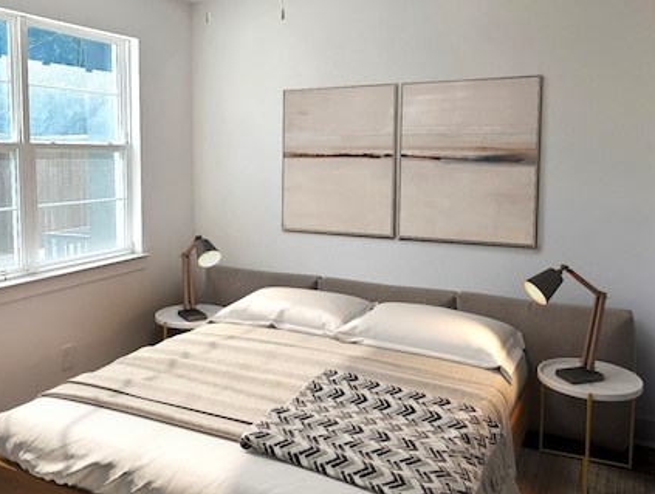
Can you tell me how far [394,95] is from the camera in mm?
3561

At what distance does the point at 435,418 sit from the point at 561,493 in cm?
95

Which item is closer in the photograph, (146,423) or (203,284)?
(146,423)

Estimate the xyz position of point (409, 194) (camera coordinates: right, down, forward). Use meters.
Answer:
(0.47, -0.32, 3.60)

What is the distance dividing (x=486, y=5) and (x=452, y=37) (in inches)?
9.3

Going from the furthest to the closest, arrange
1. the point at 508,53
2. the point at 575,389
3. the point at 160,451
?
1. the point at 508,53
2. the point at 575,389
3. the point at 160,451

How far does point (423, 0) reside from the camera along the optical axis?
342cm

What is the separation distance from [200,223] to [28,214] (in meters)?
1.38

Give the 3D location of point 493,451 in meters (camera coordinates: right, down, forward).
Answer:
(0.58, 0.72, 2.28)

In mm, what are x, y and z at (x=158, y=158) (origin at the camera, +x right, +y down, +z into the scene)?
(-1130, -591, 3907)

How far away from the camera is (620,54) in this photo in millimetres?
3103

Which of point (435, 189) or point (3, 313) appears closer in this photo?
point (3, 313)

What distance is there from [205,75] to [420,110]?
5.15 feet

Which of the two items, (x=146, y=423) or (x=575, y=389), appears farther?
(x=575, y=389)

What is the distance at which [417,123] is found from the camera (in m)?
3.53

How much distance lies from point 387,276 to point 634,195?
1362mm

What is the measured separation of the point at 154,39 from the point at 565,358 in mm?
3040

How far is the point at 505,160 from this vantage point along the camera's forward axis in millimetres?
3353

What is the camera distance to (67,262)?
3.40m

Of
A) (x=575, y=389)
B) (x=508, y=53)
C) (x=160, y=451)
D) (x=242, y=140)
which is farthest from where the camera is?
(x=242, y=140)

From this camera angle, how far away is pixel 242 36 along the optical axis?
12.9 feet

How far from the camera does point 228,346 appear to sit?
3.00 m

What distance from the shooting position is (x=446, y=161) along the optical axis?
348 cm
